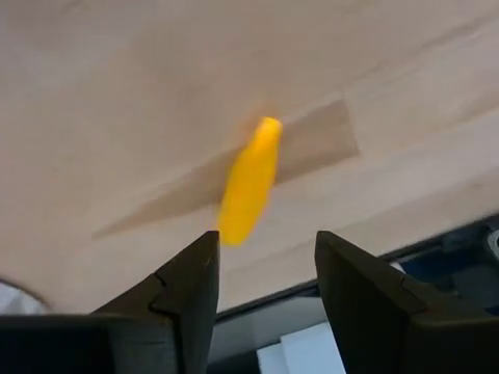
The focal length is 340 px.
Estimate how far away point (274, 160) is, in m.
0.123
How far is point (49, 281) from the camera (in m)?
0.173
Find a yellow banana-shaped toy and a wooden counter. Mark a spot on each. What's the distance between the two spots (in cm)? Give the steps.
Yellow banana-shaped toy: at (251, 184), depth ~ 12.4 cm
Wooden counter: at (66, 115), depth ~ 10.4 cm
Difference across the image ~ 6.2 cm
Depth difference = 12.4 - 10.4 = 2.0 cm
Distance = sqrt(difference across the image**2 + depth difference**2) = sqrt(6.2**2 + 2.0**2) = 6.5 cm
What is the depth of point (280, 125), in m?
0.121
